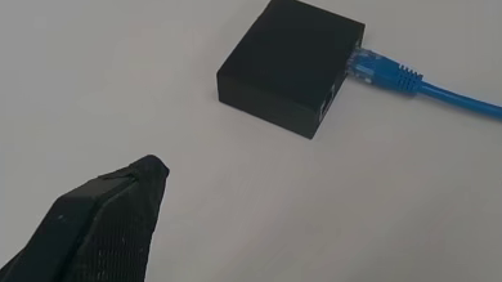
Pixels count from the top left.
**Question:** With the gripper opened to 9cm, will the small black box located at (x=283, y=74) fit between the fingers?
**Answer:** Yep.

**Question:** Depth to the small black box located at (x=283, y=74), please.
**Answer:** 20.6cm, roughly.

